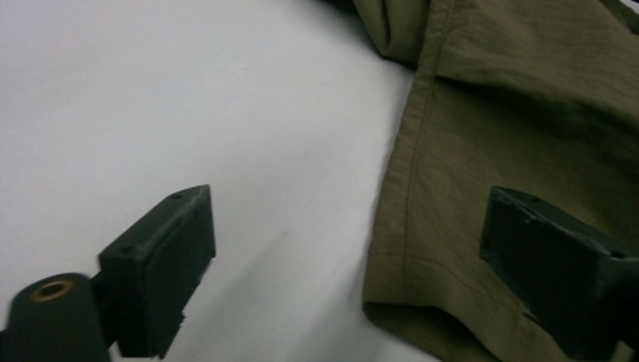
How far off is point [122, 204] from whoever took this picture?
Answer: about 5.1 in
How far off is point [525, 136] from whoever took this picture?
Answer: about 7.1 in
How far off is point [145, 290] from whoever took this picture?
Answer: about 2.3 in
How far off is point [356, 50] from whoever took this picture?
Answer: about 8.5 in
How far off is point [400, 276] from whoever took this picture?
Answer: about 5.0 in
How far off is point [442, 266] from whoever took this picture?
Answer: about 5.1 in
